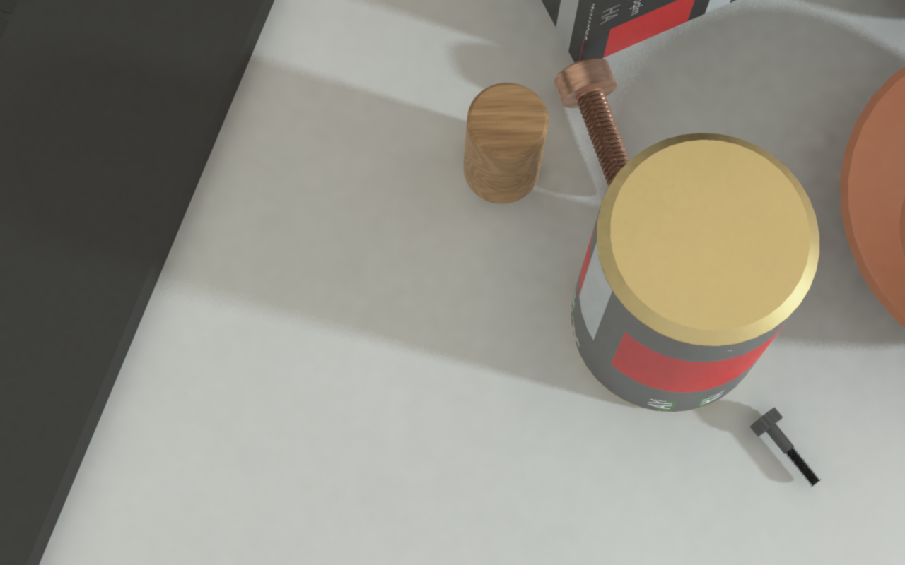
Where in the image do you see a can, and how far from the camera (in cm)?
(692, 270), 59.8 cm

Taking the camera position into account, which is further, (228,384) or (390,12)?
(390,12)

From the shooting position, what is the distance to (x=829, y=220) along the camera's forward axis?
72.0 centimetres

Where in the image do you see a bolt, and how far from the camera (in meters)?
(592, 104), 0.715 meters

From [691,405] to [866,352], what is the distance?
0.076m

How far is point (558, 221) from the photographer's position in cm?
71.8

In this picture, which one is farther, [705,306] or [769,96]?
[769,96]

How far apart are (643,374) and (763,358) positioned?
7.5 centimetres

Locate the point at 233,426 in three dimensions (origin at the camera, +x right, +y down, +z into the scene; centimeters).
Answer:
(-8.3, 5.5, 69.2)

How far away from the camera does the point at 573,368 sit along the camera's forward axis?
70.1 centimetres

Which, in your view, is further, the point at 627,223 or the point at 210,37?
the point at 210,37

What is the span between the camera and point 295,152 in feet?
2.375

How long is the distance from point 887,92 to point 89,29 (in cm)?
31.1

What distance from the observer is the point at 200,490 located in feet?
2.248

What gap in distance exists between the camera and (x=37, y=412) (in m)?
0.680

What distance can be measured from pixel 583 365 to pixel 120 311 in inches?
6.98

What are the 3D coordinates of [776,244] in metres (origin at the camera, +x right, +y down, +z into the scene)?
(0.107, -0.012, 0.601)

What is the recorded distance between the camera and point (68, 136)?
2.332ft

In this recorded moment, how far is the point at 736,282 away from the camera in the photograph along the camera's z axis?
59.7 cm
